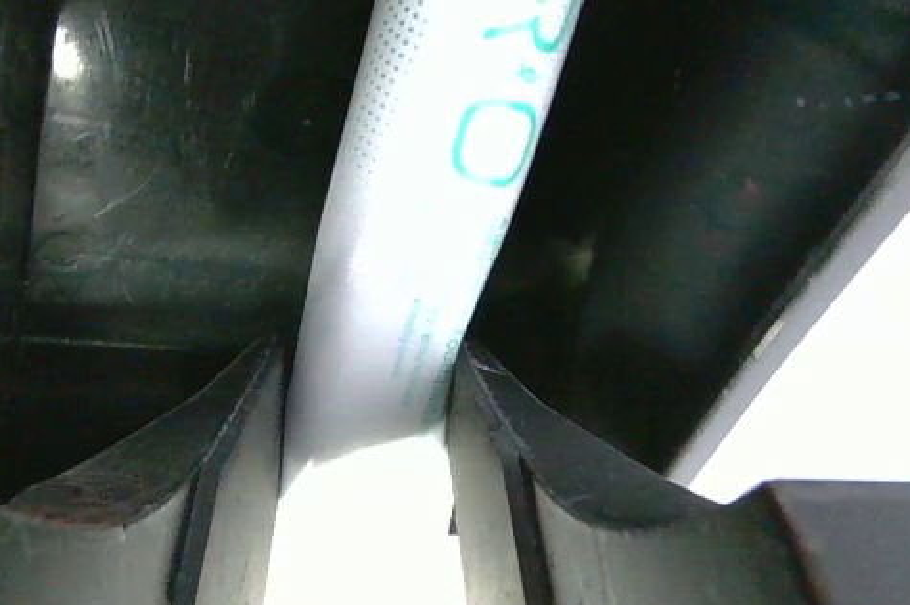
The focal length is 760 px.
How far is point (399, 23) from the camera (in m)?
0.111
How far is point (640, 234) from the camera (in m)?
0.132
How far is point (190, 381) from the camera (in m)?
0.182
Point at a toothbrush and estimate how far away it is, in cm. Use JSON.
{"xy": [432, 165], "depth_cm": 11.4}
